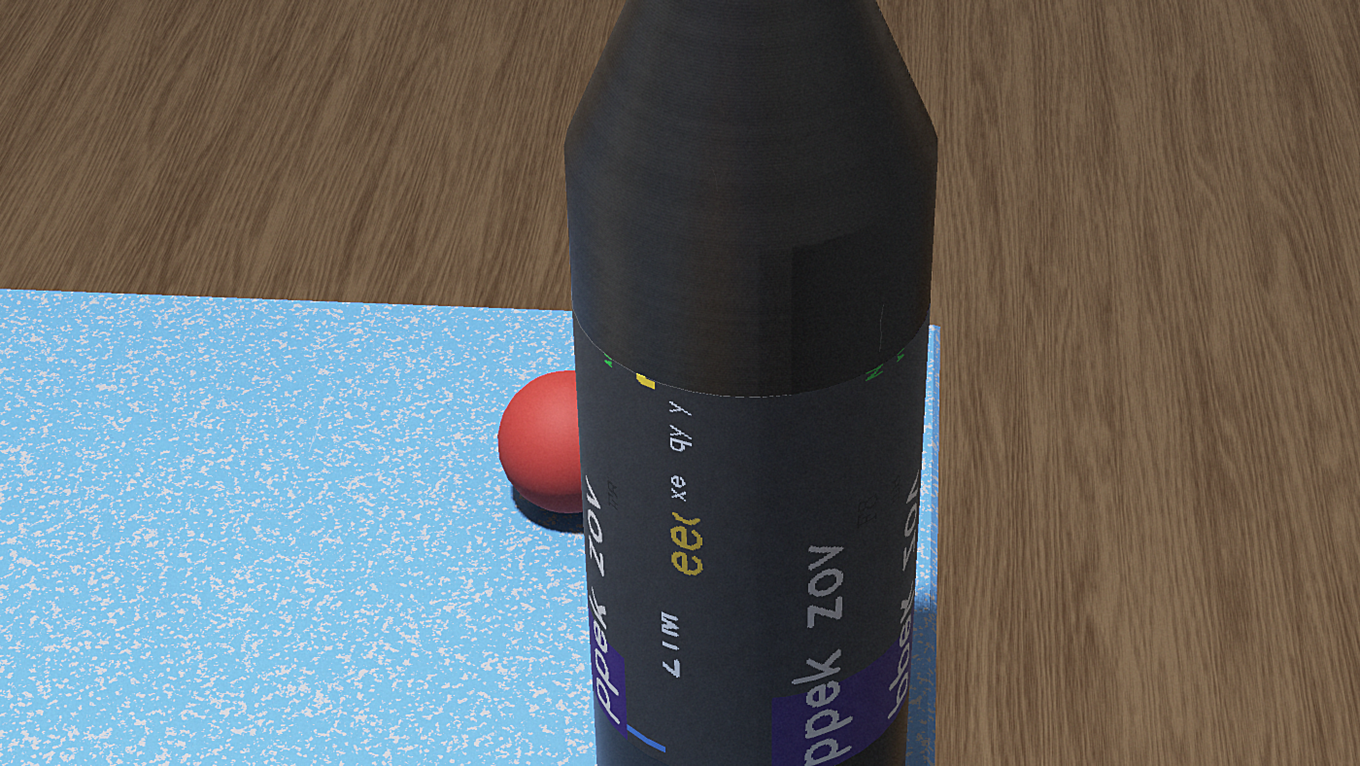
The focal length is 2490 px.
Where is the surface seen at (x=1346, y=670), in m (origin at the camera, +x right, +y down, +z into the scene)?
(0.453, 0.195, 1.694)

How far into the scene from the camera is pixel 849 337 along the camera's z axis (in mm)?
495

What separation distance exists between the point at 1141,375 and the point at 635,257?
1.52m

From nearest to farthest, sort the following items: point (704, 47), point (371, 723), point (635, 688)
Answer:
point (704, 47)
point (635, 688)
point (371, 723)

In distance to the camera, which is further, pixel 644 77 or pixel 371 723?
pixel 371 723

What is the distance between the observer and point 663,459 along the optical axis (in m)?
0.51

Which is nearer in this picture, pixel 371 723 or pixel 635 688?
pixel 635 688

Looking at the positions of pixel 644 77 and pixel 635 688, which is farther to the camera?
pixel 635 688

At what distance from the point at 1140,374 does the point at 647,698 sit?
1449mm

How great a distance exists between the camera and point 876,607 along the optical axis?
548 millimetres

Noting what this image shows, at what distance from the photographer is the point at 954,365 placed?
1.97 meters

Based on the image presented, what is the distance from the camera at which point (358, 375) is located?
0.76 m

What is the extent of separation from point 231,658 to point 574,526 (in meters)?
0.10

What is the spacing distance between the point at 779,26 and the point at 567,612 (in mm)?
245

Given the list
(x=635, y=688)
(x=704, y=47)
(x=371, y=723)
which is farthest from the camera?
(x=371, y=723)

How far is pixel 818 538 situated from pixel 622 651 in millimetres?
62

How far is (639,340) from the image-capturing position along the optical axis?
1.638ft

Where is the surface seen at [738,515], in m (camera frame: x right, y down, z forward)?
(0.012, 0.027, 0.517)

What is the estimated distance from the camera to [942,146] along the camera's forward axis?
223.2 cm

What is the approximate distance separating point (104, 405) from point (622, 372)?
11.27 inches

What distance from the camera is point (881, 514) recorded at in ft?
1.75

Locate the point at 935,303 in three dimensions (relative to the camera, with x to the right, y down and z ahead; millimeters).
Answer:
(209, -65, 2040)

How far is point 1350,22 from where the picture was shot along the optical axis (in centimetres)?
239.5
